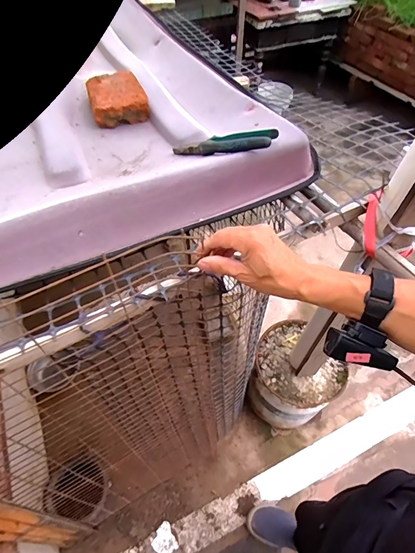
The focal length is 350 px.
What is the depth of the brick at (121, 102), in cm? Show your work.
Edges: (90, 107), (146, 93)
Physical size across the line of sight ≈ 13.0 cm
Apparent size = √((146 − 90)² + (107 − 93)²) = 58 px
Distance = focal length × physical size / apparent size = 350 × 13.0 / 58 = 78.4 cm
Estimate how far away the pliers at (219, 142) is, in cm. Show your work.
Edges: (172, 150), (278, 136)
Physical size across the line of sight ≈ 18.1 cm
Apparent size = √((278 − 172)² + (150 − 136)²) = 107 px
Distance = focal length × physical size / apparent size = 350 × 18.1 / 107 = 59.2 cm
